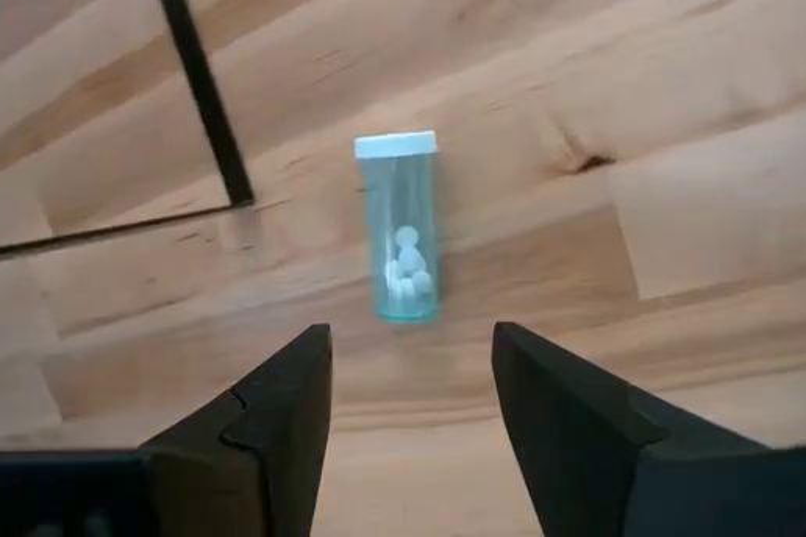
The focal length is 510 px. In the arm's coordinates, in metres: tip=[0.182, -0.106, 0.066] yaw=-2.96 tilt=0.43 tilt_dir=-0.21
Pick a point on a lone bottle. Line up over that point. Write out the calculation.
Lone bottle: at (397, 228)
Spot straight below the gripper: (490, 268)
Gap right in the picture ~ -0.031 m
Gap up in the picture ~ 0.014 m
Picture right, in the arm's axes = (cos(yaw), sin(yaw)) = (cos(-2.96), sin(-2.96)) = (-0.984, -0.181)
Picture up, in the arm's axes = (-sin(yaw), cos(yaw)) = (0.181, -0.984)
Move = gap right * picture right + gap up * picture up = -0.031 * (-0.984, -0.181) + 0.014 * (0.181, -0.984) = (0.033, -0.008) m
Target = tip + move = (0.182, -0.106) + (0.033, -0.008) = (0.215, -0.114) m
Length of the move = sqrt(0.033**2 + (-0.008)**2) = 0.034 m
Already lined up (within 0.02 m)? 0.034 >= 0.02, so no
